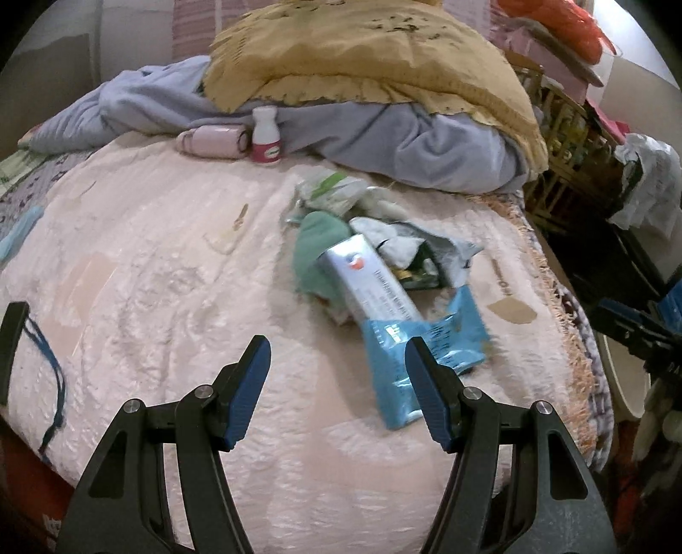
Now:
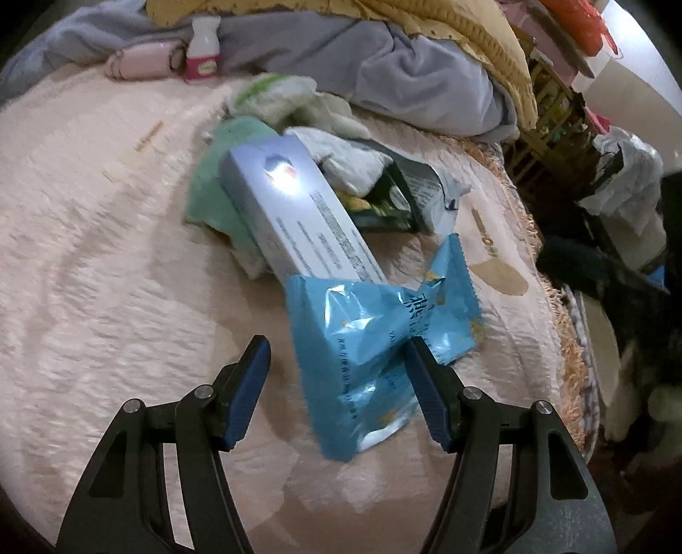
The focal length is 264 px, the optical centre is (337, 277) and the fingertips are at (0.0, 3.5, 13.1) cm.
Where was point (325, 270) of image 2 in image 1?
[384, 316]
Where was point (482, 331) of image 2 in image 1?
[491, 350]
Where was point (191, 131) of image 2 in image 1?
[278, 217]
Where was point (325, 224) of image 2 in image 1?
[384, 290]
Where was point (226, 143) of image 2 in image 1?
[314, 236]
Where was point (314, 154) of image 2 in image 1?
[373, 242]
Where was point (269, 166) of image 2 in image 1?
[349, 259]
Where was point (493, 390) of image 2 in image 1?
[501, 393]
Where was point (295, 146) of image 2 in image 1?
[362, 242]
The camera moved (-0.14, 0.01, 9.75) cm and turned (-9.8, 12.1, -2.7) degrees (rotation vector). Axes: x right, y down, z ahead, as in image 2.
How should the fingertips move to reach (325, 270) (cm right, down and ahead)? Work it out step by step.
Same point in image 1: (384, 316)
Lens distortion: small
Without the rotation = (384, 316) rotated by (9.8, -12.1, 2.7) degrees = (327, 271)
Disparity in x = 327 - 325 = 2 px, too small to triangulate
Estimated depth ≈ 12.2 cm
Right of the camera = (x - centre x) * depth / focal length = (325 - 337) * 12.2 / 264 = -0.6 cm
Down from the camera = (y - centre y) * depth / focal length = (270 - 277) * 12.2 / 264 = -0.3 cm
From the fingertips = (right, down, depth) - fingertips = (-0.6, -0.3, 12.2) - (0.0, 3.5, 13.1) = (-0.6, -3.8, -0.9) cm
Would the fingertips close on that exact spot? no
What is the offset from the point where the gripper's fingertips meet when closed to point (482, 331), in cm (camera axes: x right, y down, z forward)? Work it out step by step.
Same point in image 1: (491, 350)
Lens distortion: too large to triangulate
Estimated depth ≈ 15.3 cm
Right of the camera ≈ 9.6 cm
Down from the camera ≈ 3.6 cm
From the fingertips = (right, down, depth) - fingertips = (9.6, 3.6, 15.3) - (0.0, 3.5, 13.1) = (9.6, 0.1, 2.2) cm
Would the fingertips close on that exact spot? no
